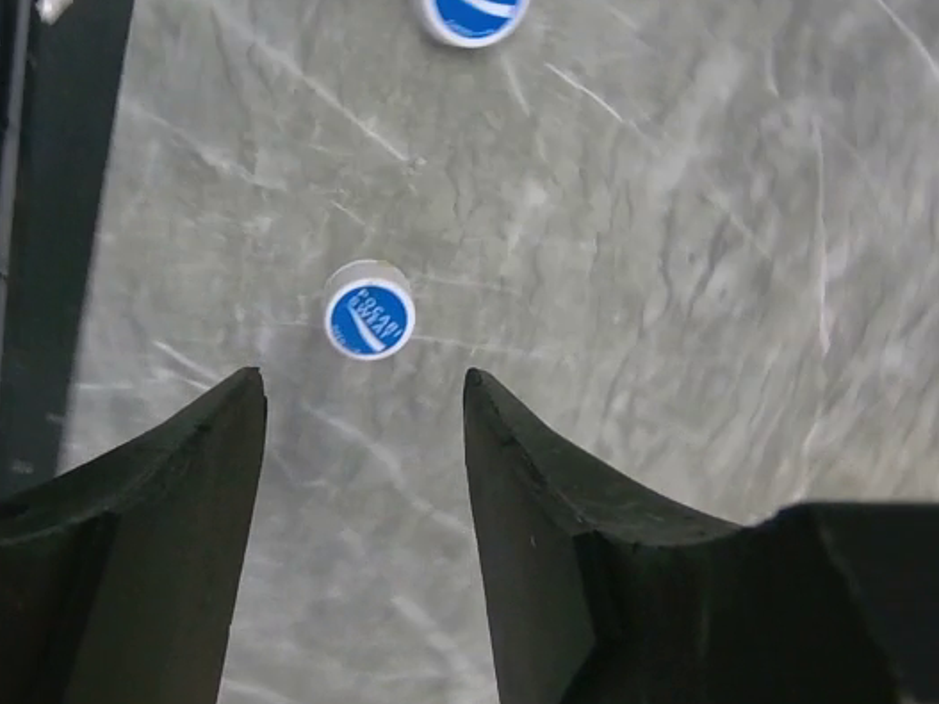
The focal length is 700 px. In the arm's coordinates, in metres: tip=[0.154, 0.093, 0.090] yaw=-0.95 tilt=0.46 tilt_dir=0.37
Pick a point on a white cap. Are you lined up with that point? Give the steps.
White cap: at (369, 311)
Where the gripper would land: (339, 246)
Gap right in the image: about 0.008 m
Gap up in the image: about -0.016 m
Image right, in the arm's axes = (cos(yaw), sin(yaw)) = (cos(-0.95), sin(-0.95)) = (0.582, -0.813)
Image up, in the arm's axes = (-sin(yaw), cos(yaw)) = (0.813, 0.582)
Move = gap right * image right + gap up * image up = 0.008 * (0.582, -0.813) + (-0.016) * (0.813, 0.582) = (-0.008, -0.016) m
Goal = tip + move = (0.154, 0.093) + (-0.008, -0.016) = (0.146, 0.077) m
Distance to move = sqrt((-0.008)^2 + (-0.016)^2) = 0.018 m
Lined up (within 0.02 m)? 0.018 < 0.02, so yes
